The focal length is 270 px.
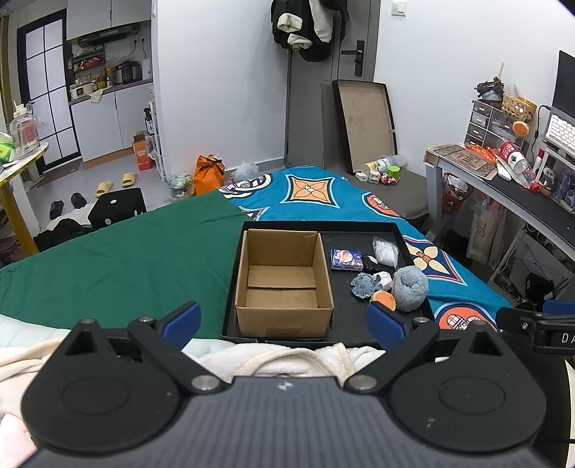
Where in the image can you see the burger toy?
(385,300)

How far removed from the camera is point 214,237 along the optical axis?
0.632 m

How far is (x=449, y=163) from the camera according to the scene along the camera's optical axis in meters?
0.549

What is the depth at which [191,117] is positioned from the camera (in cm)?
140.2

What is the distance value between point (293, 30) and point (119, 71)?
1.888 m

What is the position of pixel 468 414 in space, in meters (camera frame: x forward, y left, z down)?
(0.040, -0.041, 0.040)

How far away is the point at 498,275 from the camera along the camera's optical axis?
713 mm

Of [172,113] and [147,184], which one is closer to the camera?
[172,113]

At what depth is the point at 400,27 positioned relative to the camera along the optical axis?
81.5 cm

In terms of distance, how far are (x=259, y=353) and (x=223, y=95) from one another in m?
1.517

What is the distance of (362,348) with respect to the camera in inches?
14.81

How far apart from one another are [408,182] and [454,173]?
0.436m

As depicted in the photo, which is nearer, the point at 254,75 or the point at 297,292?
the point at 297,292

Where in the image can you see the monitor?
[566,84]

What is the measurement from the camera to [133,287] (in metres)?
0.494

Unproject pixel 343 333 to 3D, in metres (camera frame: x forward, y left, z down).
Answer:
(0.428, -0.095, 0.168)

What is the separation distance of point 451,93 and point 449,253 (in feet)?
1.987

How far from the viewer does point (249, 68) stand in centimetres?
139.9
